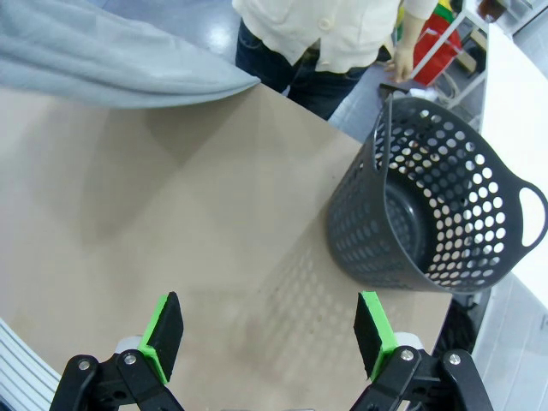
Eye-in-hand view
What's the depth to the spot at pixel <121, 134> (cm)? Approximately 45.3 cm.
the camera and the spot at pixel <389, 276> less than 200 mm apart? Nope.
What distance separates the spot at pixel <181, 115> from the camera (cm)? Somewhere near 48.5 cm.
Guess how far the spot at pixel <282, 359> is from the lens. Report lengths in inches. That's 16.1 in.
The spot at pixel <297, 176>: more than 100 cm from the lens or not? Nope.
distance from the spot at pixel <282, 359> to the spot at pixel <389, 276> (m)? Around 0.190 m.
